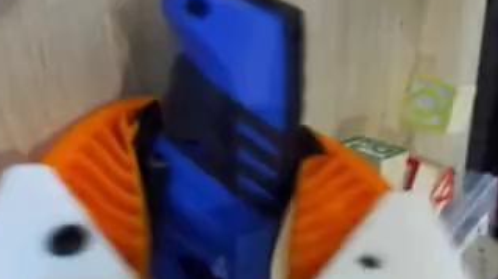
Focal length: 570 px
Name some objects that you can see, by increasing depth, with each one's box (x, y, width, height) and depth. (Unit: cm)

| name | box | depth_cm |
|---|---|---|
| small green box | [342, 136, 67, 54] | 28.6 |
| green object | [342, 136, 65, 29] | 29.4 |
| green object | [401, 78, 56, 54] | 34.0 |
| small green box | [401, 76, 75, 58] | 34.0 |

